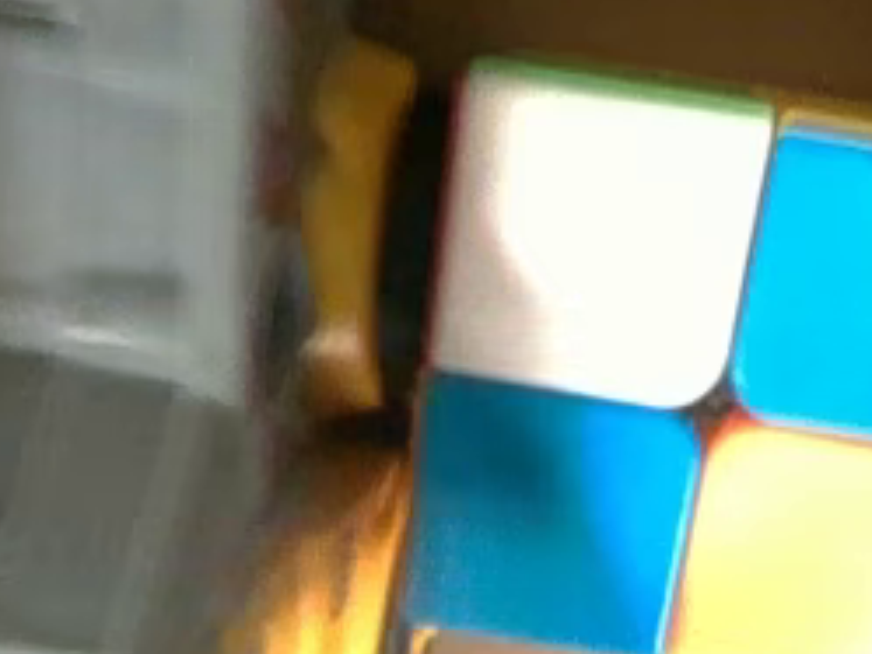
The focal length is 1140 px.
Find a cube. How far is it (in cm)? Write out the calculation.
Position in the image: (607, 169)
Endpoints: (576, 391), (620, 83)
Span in pixels = sqrt((620 - 576)^2 + (391 - 83)^2) = 311 px
True span: about 2.6 cm
Distance = focal length * true span / span in pixels = 1140 * 2.6 / 311 = 9.5 cm
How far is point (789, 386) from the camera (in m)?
0.10
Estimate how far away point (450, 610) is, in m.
0.10
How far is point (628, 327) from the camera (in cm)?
9.6
